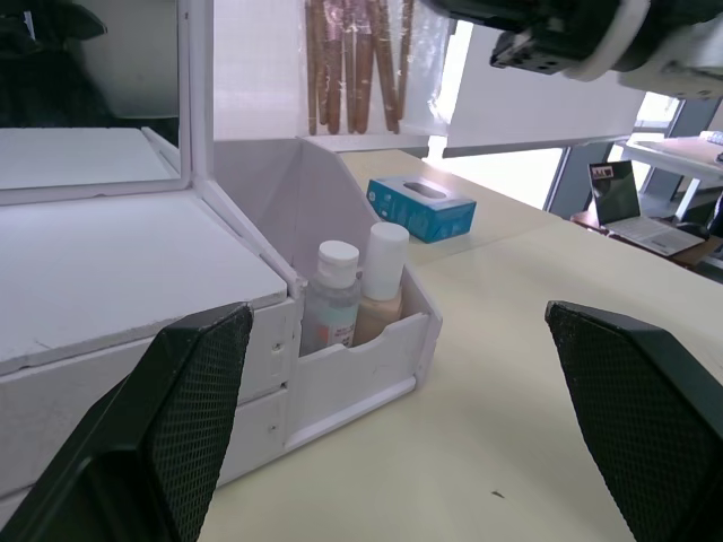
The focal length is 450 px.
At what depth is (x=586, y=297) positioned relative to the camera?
0.48m

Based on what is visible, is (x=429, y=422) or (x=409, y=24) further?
(x=409, y=24)

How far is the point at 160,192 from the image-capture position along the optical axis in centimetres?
26.6

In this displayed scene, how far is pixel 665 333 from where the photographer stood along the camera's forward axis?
7.4 centimetres

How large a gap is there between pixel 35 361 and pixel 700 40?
30.5 cm

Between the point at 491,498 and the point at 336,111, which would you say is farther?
the point at 336,111

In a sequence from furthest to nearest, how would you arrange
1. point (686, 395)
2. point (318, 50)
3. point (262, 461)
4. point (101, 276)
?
point (318, 50)
point (262, 461)
point (101, 276)
point (686, 395)

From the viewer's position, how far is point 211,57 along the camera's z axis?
236mm

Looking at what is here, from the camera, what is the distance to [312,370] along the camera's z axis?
0.808 ft

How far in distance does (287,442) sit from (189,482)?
0.20 meters

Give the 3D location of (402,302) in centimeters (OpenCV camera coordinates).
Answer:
(2.9, 2.4, 30.5)

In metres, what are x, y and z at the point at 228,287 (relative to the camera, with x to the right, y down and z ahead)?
(-0.057, 0.009, 0.194)

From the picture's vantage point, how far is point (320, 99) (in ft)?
2.81

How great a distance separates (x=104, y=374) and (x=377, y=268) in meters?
0.16

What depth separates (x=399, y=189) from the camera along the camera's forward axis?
574mm

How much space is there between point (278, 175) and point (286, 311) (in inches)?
7.00

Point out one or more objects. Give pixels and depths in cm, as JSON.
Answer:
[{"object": "blue tissue box", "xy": [420, 206], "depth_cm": 54.3}]

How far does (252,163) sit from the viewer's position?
1.112 ft
